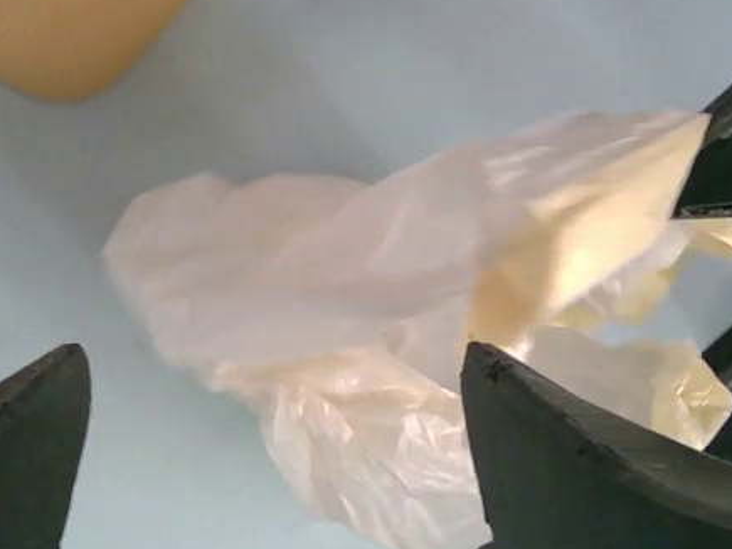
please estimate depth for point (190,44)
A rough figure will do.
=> 53 cm
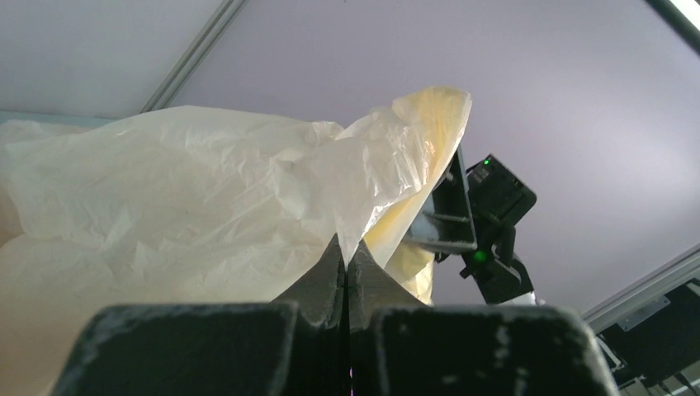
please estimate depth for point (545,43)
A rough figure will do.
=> 69 cm
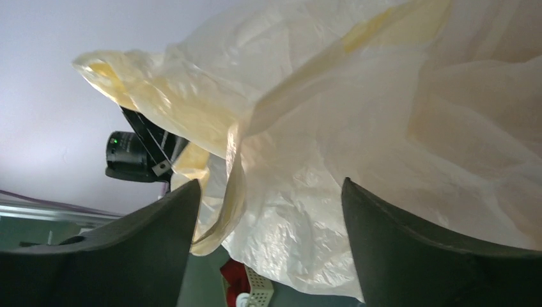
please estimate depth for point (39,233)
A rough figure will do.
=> 76 cm
